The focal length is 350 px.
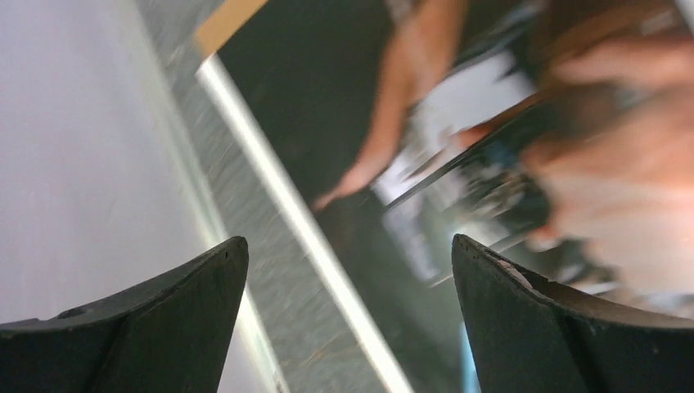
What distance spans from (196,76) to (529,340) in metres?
0.315

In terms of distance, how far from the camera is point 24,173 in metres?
0.278

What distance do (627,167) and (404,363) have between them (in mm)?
215

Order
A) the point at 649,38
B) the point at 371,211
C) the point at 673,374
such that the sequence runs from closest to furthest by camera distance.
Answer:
the point at 673,374
the point at 649,38
the point at 371,211

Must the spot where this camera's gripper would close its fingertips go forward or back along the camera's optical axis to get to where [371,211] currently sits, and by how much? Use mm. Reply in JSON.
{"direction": "forward", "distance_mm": 124}

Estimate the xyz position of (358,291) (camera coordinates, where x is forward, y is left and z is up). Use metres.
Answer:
(0.296, -0.004, -0.078)

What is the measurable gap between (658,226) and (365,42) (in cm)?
21.5

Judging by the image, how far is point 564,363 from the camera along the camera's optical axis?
2.75 inches

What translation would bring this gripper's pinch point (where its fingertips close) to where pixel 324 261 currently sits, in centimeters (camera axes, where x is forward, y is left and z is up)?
(15.2, 2.2, -3.6)

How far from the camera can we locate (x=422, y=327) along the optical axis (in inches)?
11.05

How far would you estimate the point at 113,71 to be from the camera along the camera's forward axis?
33.7 cm

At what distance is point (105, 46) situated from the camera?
0.335 metres

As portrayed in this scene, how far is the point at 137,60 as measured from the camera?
0.324m

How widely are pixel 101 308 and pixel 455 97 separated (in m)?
0.217

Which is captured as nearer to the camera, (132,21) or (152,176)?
(132,21)

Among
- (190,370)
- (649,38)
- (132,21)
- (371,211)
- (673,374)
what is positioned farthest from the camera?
(132,21)

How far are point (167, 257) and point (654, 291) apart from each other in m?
0.413

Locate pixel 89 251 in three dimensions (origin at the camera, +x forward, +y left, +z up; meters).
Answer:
(0.307, 0.230, -0.047)

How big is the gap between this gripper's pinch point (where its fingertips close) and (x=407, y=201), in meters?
0.121

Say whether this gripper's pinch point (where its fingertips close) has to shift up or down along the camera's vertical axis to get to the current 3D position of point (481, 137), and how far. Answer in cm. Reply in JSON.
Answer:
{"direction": "up", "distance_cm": 5.8}

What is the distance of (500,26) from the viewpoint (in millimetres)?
214

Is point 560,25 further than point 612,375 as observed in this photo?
Yes

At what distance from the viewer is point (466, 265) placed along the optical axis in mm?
128

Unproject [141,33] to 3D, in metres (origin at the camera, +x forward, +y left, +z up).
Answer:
(0.315, 0.190, 0.147)

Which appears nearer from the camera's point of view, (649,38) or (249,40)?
(649,38)

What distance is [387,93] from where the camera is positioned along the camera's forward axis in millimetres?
246

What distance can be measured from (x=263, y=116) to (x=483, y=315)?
9.21 inches
